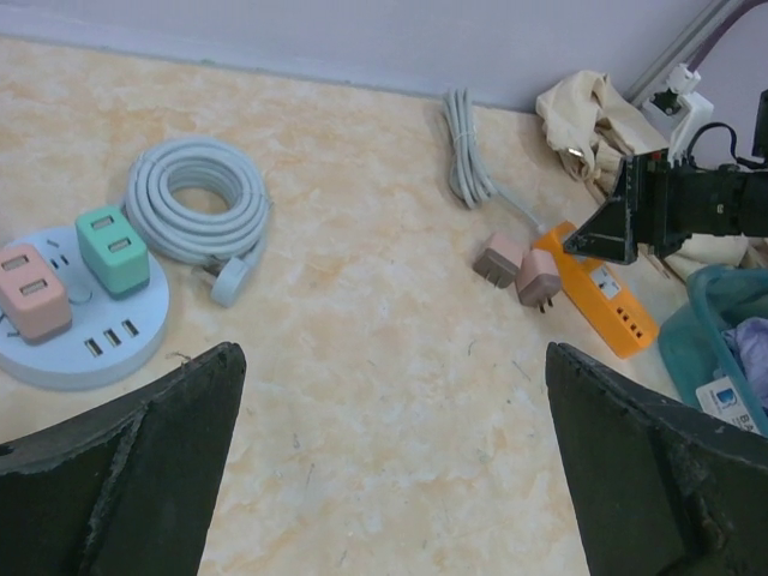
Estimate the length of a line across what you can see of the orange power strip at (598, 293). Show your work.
True size ≈ 15.5 cm
Edge pixels: (549, 232), (644, 349)
Size in pixels = √((644 − 549)² + (349 − 232)²) = 151 px
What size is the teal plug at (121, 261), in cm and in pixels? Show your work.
True size ≈ 5.5 cm
Edge pixels: (85, 213), (141, 288)
Size in pixels = √((141 − 85)² + (288 − 213)²) = 94 px
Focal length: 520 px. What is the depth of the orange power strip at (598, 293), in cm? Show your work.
Depth = focal length × true size ÷ size in pixels = 520 × 15.5 ÷ 151 = 53.4 cm
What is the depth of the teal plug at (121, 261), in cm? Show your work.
Depth = focal length × true size ÷ size in pixels = 520 × 5.5 ÷ 94 = 30.4 cm
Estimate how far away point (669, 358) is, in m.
0.566
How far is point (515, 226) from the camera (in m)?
0.598
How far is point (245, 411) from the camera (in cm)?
36.2
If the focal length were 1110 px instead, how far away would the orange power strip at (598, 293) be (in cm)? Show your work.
Depth = focal length × true size ÷ size in pixels = 1110 × 15.5 ÷ 151 = 113.9 cm
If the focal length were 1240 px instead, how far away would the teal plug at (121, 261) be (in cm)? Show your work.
Depth = focal length × true size ÷ size in pixels = 1240 × 5.5 ÷ 94 = 72.6 cm
